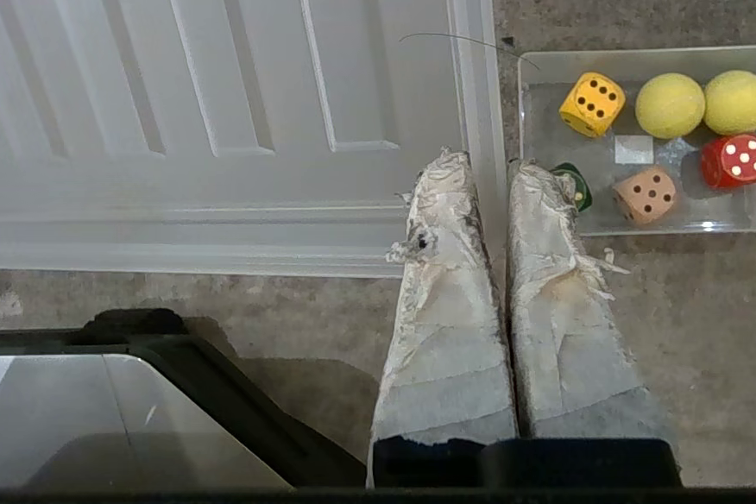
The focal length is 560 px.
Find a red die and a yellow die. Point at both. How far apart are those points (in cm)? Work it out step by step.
Red die: pixel (736, 154), depth ≈ 55.6 cm
Yellow die: pixel (590, 109), depth ≈ 57.2 cm
Difference across the image ≈ 15.1 cm
Depth difference = 57.2 − 55.6 = 1.6 cm
Straight-line distance = √(difference across the image² + depth difference²) = √(15.1² + 1.6²) = 15.2 cm
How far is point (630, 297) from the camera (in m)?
0.608
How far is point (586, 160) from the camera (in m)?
0.616
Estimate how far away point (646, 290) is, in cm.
60.8
